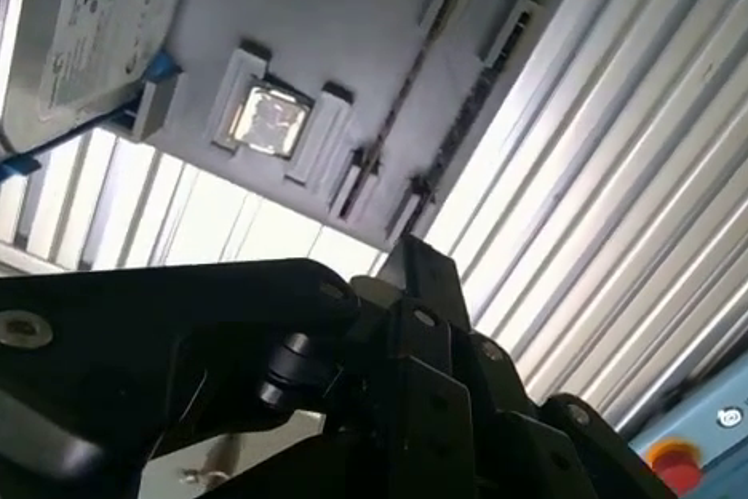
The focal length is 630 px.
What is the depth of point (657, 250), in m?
0.39
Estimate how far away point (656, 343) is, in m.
0.42
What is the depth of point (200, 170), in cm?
36.4
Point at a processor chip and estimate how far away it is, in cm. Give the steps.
Pixel: (270, 119)
Endpoints: (240, 108), (299, 133)
Size in the image = √((299 - 240)² + (133 - 108)²) = 64 px
Physical size ≈ 3.3 cm
Distance from the camera = focal length × physical size / size in the image = 630 × 3.3 / 64 = 32.5 cm
